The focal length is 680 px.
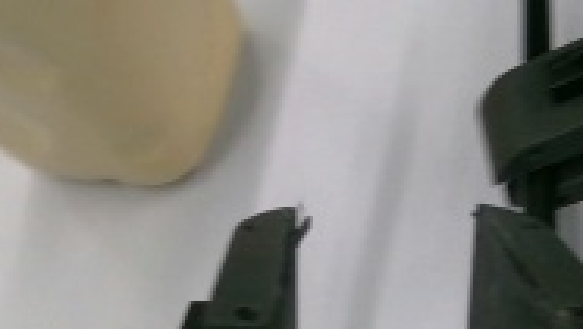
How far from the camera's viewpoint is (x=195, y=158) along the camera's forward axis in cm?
24.1

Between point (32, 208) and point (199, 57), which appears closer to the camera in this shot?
point (199, 57)

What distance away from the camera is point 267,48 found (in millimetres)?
268

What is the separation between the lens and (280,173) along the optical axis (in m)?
0.24

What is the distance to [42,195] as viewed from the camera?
26.6 cm

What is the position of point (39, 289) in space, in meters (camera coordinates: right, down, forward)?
(-0.091, 0.046, 0.247)

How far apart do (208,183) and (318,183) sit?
0.134ft

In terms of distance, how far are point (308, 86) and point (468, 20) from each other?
0.204 feet

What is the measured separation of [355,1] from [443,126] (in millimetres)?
66

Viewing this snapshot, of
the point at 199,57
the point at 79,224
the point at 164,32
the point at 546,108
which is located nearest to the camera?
the point at 546,108

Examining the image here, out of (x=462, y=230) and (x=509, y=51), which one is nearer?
(x=462, y=230)

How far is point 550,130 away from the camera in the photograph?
140 millimetres

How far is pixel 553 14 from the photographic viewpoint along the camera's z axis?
240mm

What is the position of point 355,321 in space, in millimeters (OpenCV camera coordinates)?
(20, 49, 210)

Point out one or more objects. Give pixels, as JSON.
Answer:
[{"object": "pen", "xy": [531, 14]}]

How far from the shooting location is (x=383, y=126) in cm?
23.8

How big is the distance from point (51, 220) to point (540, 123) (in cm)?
18.7

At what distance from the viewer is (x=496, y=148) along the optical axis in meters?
0.15
